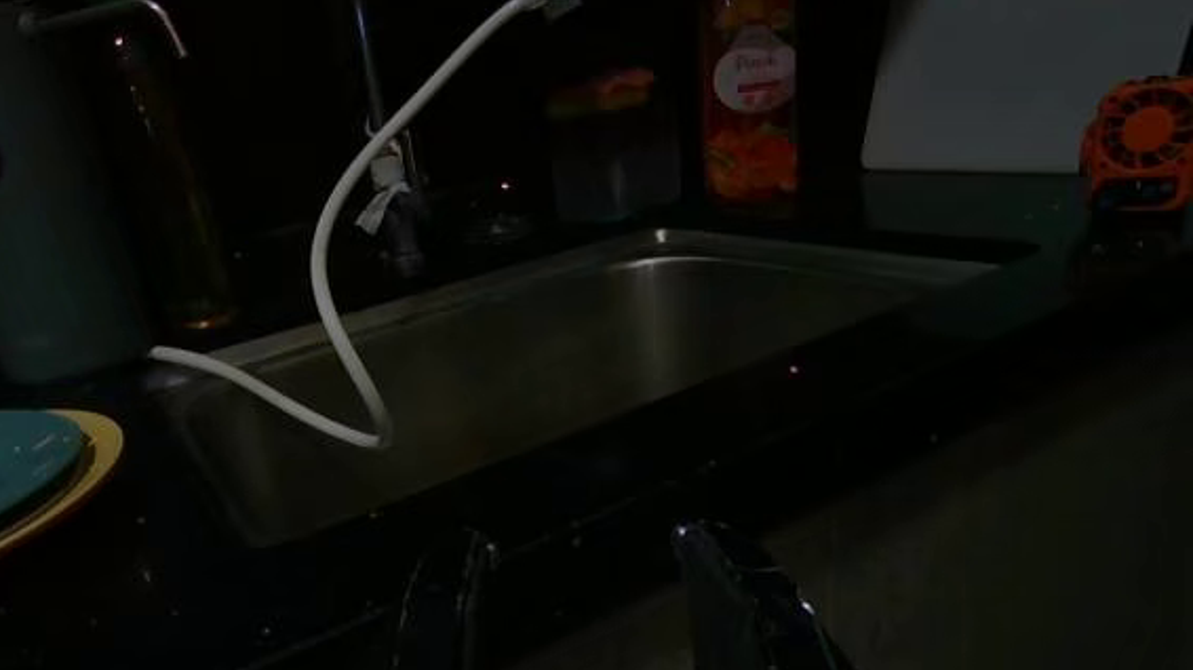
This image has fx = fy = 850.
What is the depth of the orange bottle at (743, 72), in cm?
77.5
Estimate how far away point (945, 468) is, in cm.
46.5
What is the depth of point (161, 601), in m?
0.308
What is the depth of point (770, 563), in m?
0.089
